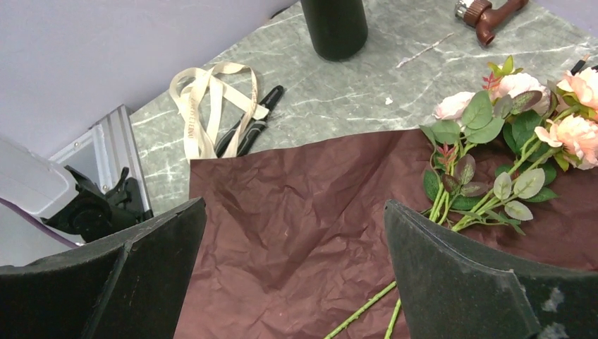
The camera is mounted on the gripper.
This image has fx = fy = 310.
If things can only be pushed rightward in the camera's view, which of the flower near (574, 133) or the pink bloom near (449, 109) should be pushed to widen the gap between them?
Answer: the flower
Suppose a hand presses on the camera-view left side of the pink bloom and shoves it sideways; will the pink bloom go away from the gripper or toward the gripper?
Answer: away from the gripper
